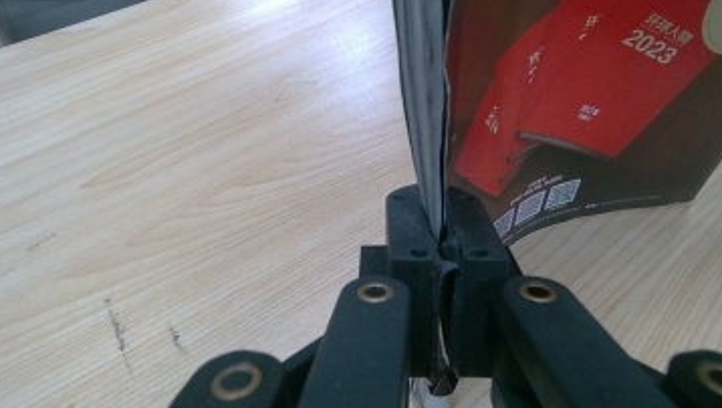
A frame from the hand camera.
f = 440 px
Work out how far the spot at pixel (686, 55) is from the spot at pixel (446, 406). [cm] Tell me briefly.

~17cm

Work out how far the spot at pixel (257, 71) is from the spot at pixel (77, 342). [cm] Tell me briefly.

~20cm

Work out how far the spot at pixel (138, 81) is from the spot at pixel (533, 65). [cm] Tell me briefly.

~28cm

Estimate the distance from the camera to the spot at pixel (503, 338). [cm] Tell me briefly.

Depth: 7cm.

Out of the spot at pixel (686, 55) and the spot at pixel (138, 81), which is closer in? Tell me briefly.

the spot at pixel (686, 55)

Please tell me the depth of the spot at pixel (257, 71) as seen from the camera. [cm] Answer in a sentence.

I'd say 32cm.

